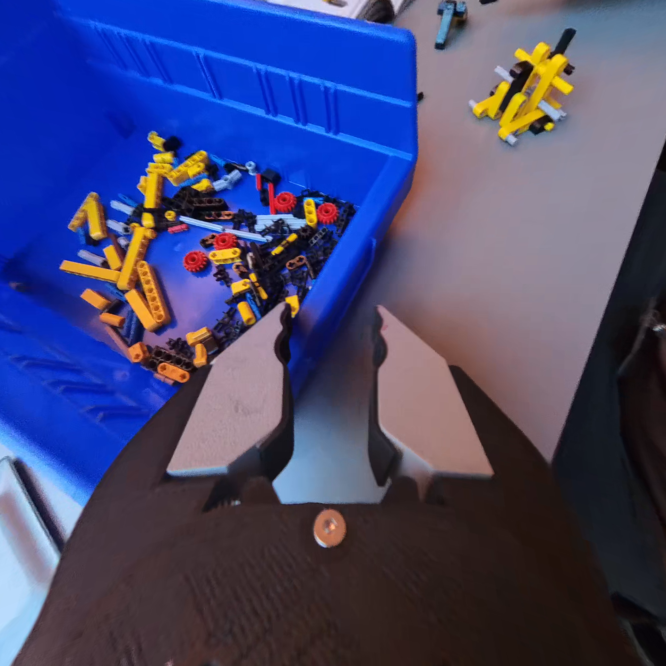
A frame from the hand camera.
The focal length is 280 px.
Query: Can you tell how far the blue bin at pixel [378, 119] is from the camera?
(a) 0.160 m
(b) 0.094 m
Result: (a) 0.160 m
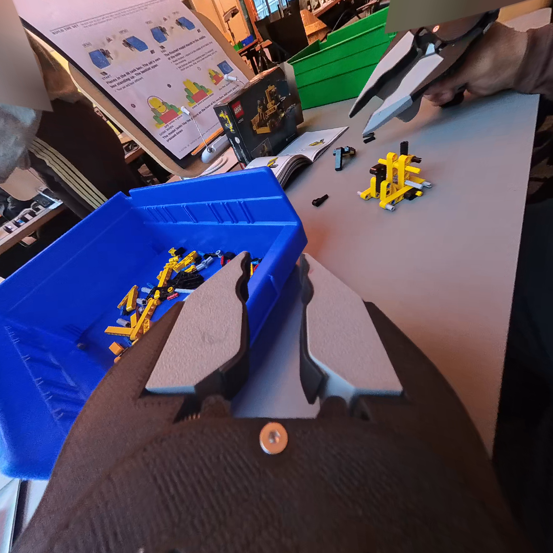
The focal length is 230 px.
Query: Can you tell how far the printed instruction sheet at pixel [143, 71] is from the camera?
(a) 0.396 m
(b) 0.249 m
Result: (a) 0.396 m
